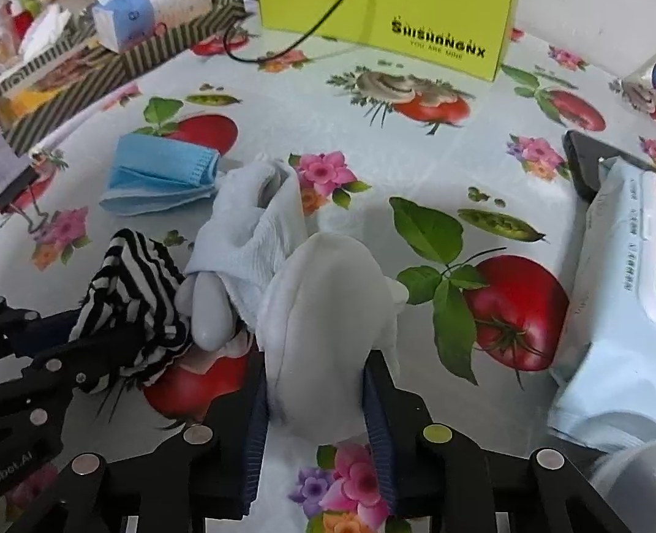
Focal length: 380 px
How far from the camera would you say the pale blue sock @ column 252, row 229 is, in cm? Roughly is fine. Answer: 15 centimetres
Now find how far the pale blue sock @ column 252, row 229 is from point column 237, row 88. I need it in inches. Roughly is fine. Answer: 8 inches
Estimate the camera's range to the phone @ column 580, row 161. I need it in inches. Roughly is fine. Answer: 9 inches
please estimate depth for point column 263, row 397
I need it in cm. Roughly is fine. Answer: 10 centimetres
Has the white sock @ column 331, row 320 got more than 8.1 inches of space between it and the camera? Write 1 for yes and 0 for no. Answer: 0
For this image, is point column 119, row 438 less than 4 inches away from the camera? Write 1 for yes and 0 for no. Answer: 0
